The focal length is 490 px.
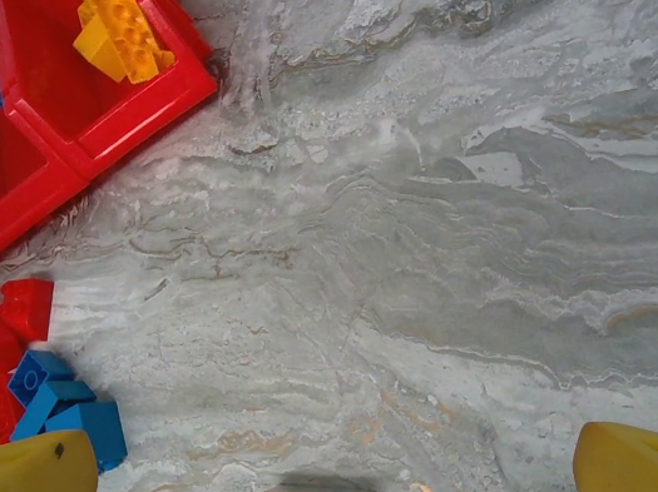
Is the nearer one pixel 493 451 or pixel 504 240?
pixel 493 451

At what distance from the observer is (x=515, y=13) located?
287 mm

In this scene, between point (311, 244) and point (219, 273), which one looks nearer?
point (311, 244)

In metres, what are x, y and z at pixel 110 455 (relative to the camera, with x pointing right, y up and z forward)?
(-0.141, -0.135, 0.309)

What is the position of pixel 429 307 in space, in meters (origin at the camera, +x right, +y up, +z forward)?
(0.054, -0.033, 0.265)

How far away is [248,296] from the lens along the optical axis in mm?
313

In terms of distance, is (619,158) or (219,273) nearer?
(619,158)

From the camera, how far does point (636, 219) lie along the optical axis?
0.235m

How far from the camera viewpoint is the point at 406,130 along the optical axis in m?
0.297

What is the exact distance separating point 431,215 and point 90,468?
0.220 meters

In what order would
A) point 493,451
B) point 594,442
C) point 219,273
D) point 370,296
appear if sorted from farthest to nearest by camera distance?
point 219,273 → point 370,296 → point 493,451 → point 594,442

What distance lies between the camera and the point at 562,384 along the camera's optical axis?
0.230m

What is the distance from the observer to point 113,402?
33.2 cm

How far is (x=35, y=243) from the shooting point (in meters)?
0.410

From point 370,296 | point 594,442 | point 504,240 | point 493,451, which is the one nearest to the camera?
point 594,442

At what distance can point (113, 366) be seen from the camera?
13.56 inches

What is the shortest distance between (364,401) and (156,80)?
0.802ft

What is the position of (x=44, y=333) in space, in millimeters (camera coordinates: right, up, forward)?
(-221, -68, 376)

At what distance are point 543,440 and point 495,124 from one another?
0.168 metres

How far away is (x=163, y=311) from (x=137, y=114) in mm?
136

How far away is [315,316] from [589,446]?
0.691ft

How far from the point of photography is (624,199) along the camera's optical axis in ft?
0.785

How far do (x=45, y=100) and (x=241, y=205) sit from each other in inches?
6.31
